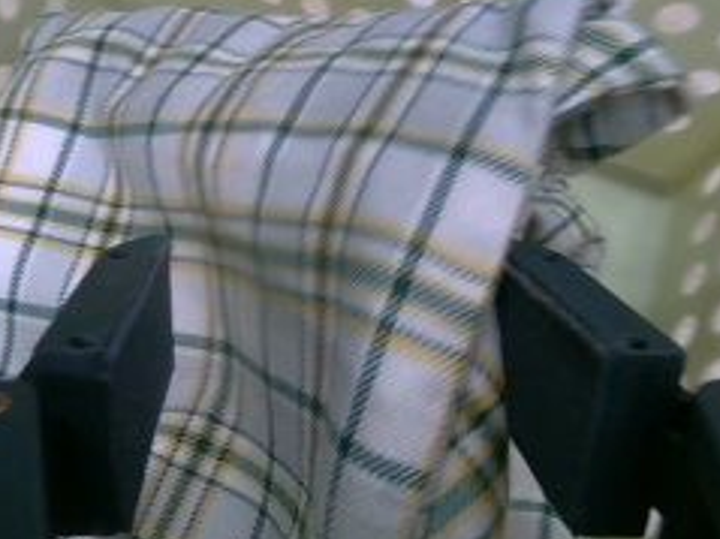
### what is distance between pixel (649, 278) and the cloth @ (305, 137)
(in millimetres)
Approx. 130 millimetres

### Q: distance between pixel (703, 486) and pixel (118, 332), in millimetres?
Approx. 62 millimetres

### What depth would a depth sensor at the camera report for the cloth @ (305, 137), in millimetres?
Approx. 104 millimetres

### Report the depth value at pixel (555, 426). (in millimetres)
Approx. 84 millimetres

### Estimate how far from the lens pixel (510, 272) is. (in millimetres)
Approx. 93 millimetres

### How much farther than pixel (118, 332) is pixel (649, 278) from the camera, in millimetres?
Approx. 122 millimetres

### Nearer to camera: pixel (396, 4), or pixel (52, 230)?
Pixel (52, 230)

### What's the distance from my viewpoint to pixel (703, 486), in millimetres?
Approx. 68 millimetres

